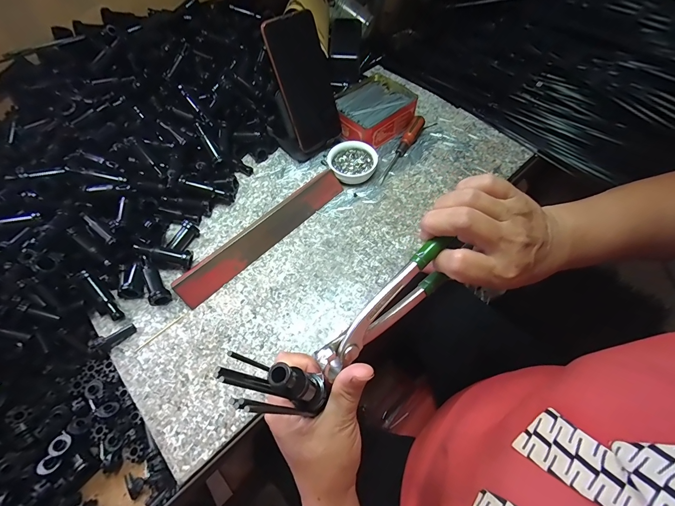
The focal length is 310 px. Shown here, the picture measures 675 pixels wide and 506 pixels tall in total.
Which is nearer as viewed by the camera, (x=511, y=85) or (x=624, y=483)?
(x=624, y=483)

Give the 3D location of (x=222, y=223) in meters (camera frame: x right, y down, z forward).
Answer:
(-0.164, -0.042, 0.446)

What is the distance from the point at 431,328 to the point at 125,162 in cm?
51.5

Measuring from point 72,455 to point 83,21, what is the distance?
0.602m

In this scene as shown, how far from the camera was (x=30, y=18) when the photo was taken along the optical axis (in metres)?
0.453

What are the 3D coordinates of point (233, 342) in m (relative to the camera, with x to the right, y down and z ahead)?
(-0.118, 0.102, 0.356)

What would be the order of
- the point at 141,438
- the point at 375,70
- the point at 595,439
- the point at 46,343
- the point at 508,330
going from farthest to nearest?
the point at 375,70, the point at 508,330, the point at 46,343, the point at 141,438, the point at 595,439

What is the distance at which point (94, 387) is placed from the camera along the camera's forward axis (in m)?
0.339

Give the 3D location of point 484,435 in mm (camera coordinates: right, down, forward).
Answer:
(131, 163, 280)

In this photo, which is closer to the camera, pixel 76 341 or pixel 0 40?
pixel 76 341

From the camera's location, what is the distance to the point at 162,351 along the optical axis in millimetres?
354

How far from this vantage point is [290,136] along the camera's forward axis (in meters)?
0.479

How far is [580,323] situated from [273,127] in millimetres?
530

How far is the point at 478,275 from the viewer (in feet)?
0.714

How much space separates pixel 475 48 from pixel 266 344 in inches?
24.40

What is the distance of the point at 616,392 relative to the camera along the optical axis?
0.733 ft

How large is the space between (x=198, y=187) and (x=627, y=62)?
0.651m

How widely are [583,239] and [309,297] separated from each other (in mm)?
274

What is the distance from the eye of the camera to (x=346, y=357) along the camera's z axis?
226 mm

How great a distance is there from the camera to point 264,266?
0.407m

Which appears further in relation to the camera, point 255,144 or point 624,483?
point 255,144

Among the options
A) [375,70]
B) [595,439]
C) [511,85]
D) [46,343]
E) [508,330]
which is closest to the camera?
[595,439]

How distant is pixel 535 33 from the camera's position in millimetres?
526
